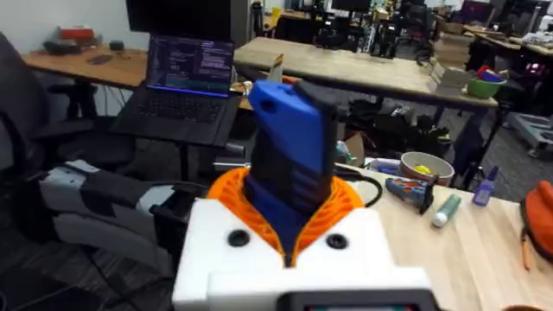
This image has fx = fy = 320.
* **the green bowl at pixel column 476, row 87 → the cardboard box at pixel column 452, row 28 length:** 75 cm.
